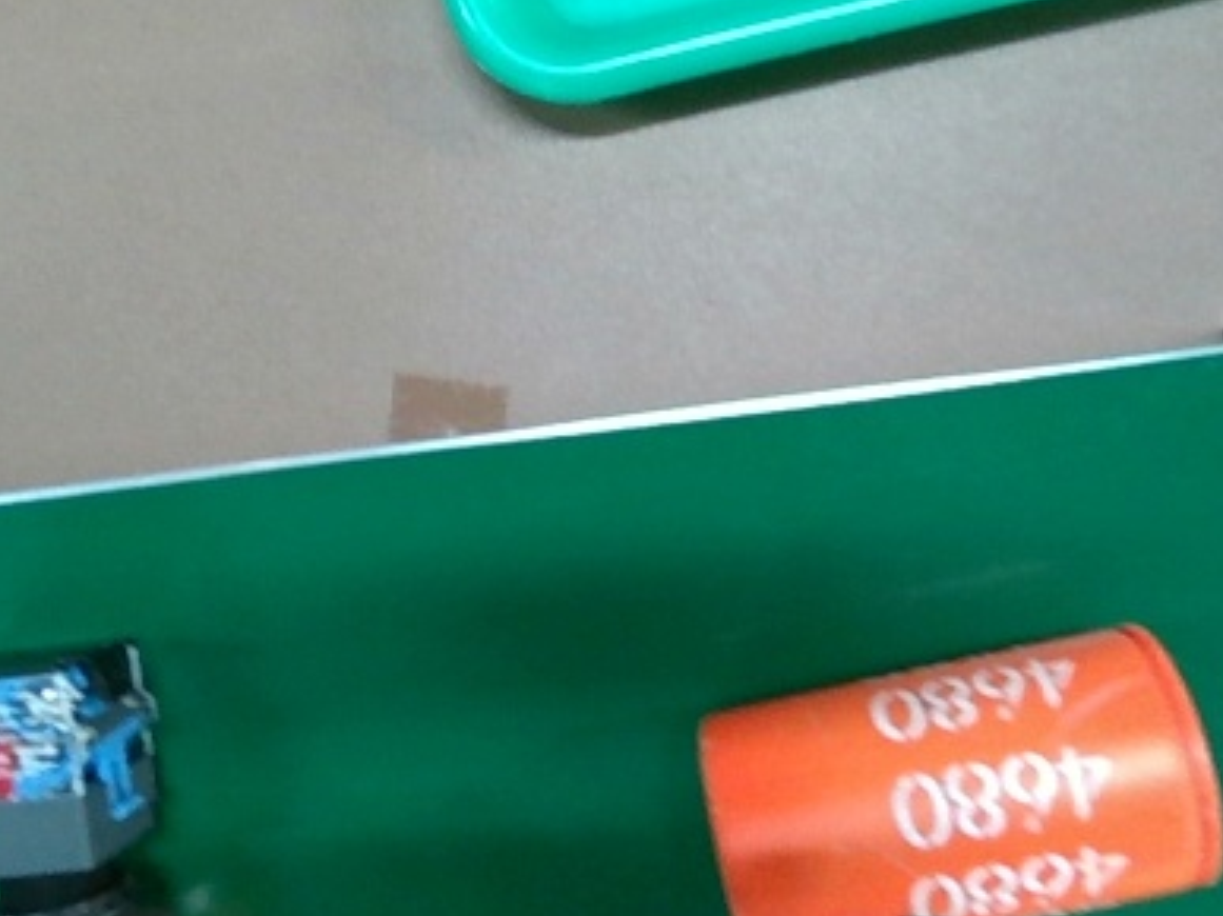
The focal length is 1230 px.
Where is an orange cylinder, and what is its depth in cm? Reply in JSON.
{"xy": [1016, 784], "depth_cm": 20.0}
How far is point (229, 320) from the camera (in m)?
0.309
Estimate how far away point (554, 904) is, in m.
0.243
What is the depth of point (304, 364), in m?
0.309
